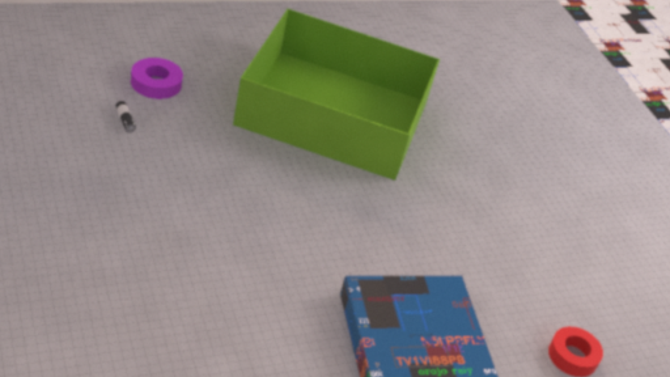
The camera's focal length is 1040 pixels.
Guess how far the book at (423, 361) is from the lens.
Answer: About 1.1 metres.
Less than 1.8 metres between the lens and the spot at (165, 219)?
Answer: Yes.
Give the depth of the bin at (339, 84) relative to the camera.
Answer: About 1.5 metres.
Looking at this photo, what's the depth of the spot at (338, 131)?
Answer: About 1.4 metres.
